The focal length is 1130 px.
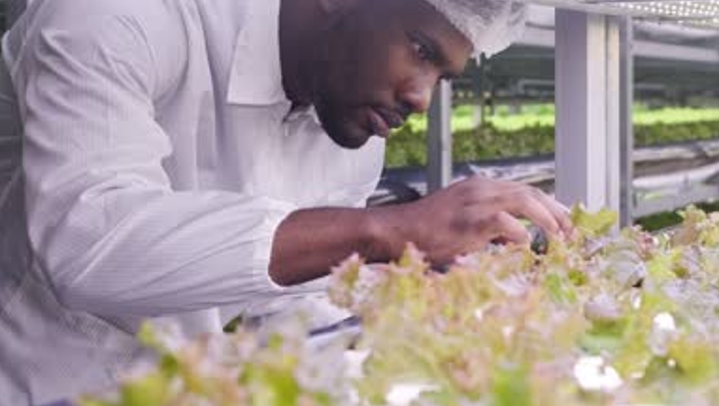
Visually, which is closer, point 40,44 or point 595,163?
point 40,44

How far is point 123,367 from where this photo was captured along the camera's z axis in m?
2.42

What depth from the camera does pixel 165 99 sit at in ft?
8.34

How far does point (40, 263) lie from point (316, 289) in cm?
62

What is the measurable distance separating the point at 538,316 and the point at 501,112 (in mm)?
11618

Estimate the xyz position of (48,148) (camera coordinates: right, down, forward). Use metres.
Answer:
(-0.54, -0.10, 2.04)

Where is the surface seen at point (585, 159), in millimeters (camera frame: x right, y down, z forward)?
(816, -156, 4040)

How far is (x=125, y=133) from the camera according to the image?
2075mm

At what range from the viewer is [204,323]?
8.18ft

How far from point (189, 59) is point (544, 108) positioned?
928 centimetres

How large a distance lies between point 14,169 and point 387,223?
3.18ft

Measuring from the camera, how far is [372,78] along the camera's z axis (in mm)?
2435

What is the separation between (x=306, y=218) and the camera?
1.94 m

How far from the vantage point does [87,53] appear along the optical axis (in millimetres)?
2098

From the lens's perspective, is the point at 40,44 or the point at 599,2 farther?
the point at 599,2

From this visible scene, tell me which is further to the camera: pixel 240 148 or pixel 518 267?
pixel 240 148

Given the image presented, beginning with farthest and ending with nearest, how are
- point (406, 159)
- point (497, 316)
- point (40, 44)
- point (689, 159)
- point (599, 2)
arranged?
point (689, 159)
point (406, 159)
point (599, 2)
point (40, 44)
point (497, 316)

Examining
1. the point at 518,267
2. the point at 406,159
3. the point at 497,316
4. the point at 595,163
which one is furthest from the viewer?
the point at 406,159

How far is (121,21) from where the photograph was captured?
219 cm

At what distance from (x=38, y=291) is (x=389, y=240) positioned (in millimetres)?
853

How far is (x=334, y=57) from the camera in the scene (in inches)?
98.7

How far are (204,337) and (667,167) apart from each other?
748 cm

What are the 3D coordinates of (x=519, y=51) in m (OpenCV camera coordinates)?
(0.92, -0.86, 6.41)
